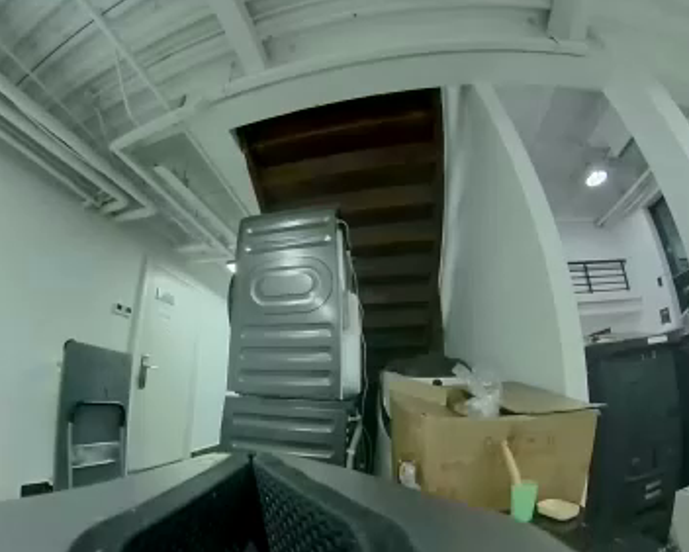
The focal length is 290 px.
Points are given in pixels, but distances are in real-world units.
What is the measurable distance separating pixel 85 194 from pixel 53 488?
2.14 metres

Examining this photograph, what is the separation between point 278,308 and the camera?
47.36 inches

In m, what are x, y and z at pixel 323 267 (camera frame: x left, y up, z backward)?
(0.083, 0.037, -1.251)

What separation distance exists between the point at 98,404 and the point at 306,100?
7.767ft

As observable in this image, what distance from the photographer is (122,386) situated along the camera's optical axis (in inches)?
68.10

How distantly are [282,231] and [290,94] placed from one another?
0.80 m

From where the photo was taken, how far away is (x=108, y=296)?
1.92 meters

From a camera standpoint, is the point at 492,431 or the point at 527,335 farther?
the point at 527,335

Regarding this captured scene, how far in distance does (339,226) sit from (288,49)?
3.491ft

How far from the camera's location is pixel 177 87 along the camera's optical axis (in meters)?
1.51

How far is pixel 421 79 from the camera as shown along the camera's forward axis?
148.8 centimetres

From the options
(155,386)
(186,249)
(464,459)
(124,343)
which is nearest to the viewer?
(464,459)

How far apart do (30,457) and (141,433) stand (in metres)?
1.10

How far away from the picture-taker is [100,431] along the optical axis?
1421 millimetres

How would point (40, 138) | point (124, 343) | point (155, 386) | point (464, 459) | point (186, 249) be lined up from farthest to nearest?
point (186, 249) > point (155, 386) > point (124, 343) > point (40, 138) > point (464, 459)

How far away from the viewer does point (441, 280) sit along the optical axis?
248.2 centimetres

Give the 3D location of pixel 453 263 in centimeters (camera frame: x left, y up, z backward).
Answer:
(-82.3, 10.2, -232.9)

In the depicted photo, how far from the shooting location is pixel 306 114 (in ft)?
6.06

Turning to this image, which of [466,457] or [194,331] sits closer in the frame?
[466,457]

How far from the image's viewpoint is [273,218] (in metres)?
1.36

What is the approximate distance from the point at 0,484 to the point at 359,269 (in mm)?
2919

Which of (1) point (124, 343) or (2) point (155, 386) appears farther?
(2) point (155, 386)

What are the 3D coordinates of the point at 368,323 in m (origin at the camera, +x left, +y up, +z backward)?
(-0.217, -0.409, -2.612)
